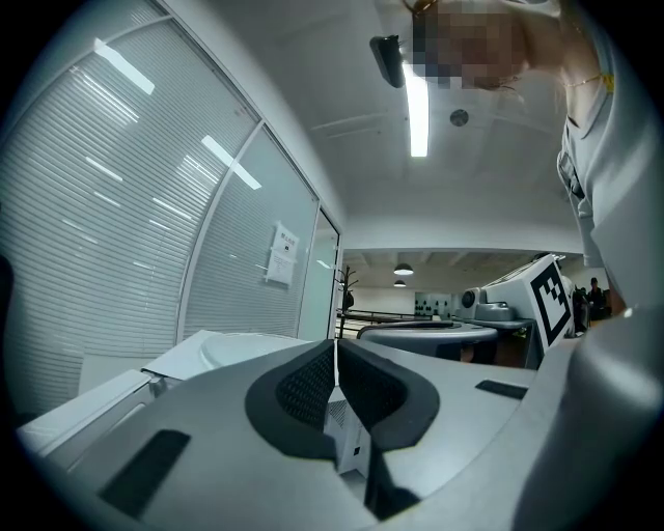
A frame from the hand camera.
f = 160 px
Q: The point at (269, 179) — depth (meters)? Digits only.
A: 1.09
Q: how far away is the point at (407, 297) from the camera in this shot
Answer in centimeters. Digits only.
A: 394
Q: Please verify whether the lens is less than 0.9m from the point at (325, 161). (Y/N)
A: N.
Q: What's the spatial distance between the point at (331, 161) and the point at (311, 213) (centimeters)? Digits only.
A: 114
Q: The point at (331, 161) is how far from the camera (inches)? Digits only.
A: 86
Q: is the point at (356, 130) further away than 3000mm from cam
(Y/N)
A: N.
